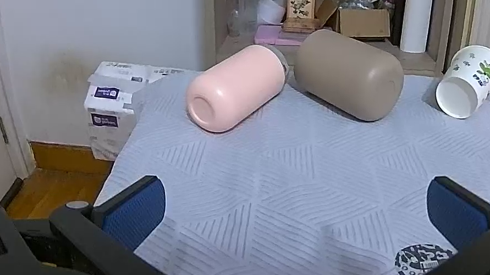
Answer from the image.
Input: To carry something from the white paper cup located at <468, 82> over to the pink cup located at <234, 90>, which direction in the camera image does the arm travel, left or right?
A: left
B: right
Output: A
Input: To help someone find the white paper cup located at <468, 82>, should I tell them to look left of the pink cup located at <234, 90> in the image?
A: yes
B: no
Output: B
